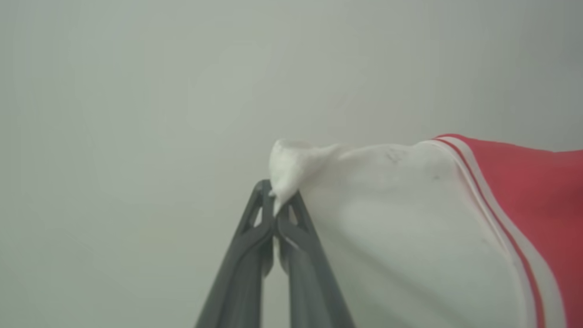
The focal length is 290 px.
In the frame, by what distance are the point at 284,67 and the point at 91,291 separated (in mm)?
478

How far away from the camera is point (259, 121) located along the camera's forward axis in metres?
0.459

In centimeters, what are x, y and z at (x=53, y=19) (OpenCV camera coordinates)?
(-36.5, -22.2, 42.2)

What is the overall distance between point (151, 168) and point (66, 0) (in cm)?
28.8

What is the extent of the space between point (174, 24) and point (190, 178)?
0.240 metres

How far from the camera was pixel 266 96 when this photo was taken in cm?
45.9

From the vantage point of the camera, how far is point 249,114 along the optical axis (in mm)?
458

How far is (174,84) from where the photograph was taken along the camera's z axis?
446 mm

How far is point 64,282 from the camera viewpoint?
446 millimetres

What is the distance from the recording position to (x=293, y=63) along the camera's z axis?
0.460 metres

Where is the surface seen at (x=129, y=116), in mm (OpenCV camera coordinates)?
(-252, -75, 442)

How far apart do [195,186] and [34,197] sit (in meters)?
0.251

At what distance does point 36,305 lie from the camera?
448 mm

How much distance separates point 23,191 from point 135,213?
0.577 ft

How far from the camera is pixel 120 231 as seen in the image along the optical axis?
44.7 centimetres

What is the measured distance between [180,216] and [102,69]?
0.258 meters

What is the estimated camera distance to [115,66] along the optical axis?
437mm

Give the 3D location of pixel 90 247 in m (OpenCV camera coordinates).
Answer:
(-0.321, 0.133, 0.445)
